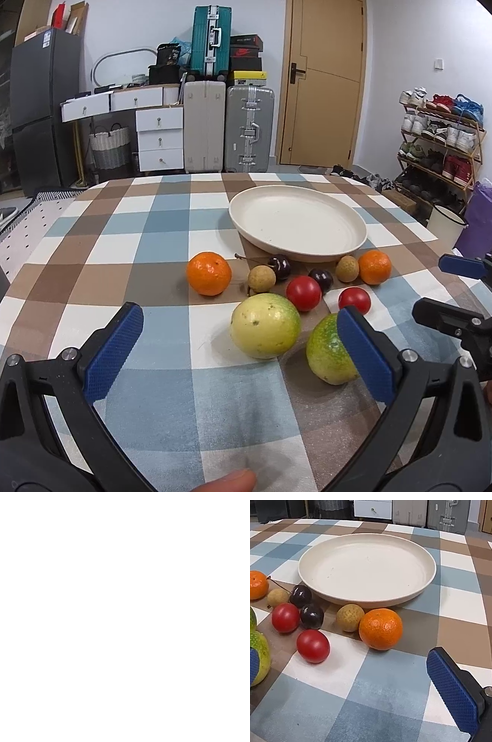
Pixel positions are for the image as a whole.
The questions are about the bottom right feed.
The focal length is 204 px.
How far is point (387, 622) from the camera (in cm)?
19.5
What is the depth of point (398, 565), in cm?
34.3
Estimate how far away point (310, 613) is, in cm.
23.4
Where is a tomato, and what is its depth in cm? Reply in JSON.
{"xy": [313, 645], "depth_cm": 19.1}
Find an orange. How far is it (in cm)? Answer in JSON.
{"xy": [381, 628], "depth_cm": 19.3}
